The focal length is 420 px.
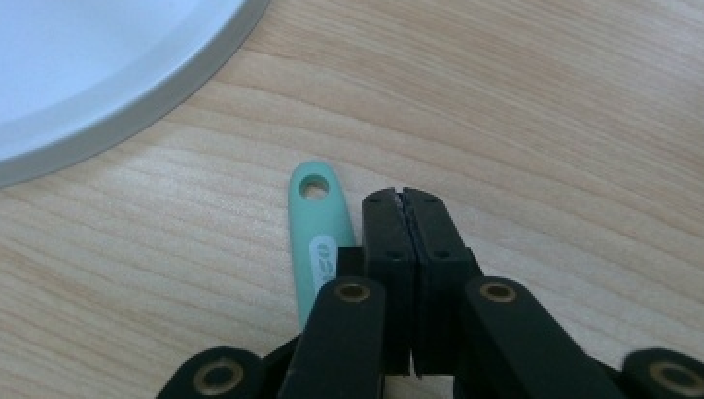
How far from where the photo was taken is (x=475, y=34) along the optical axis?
0.458 ft

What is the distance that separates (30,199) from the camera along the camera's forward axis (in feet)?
0.400

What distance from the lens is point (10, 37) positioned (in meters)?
0.127

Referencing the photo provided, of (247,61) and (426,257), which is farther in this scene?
(247,61)

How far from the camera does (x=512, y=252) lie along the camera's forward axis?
0.382 feet

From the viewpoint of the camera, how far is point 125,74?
0.123 metres

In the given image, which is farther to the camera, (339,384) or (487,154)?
(487,154)

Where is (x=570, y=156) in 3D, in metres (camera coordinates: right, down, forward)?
(0.066, -0.013, 0.125)

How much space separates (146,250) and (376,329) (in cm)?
8.2

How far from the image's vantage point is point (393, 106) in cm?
13.1

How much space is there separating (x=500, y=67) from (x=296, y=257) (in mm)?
89

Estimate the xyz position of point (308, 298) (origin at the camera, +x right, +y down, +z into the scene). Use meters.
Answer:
(-0.009, 0.021, 0.091)

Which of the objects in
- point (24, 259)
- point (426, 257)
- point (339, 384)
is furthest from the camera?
point (24, 259)

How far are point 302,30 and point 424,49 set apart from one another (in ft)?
0.135

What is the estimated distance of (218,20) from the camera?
12.8 centimetres

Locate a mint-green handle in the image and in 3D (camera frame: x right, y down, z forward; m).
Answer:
(317, 234), at (-0.009, 0.009, 0.110)

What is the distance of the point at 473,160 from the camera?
0.410 feet

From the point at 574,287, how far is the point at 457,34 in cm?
8.7
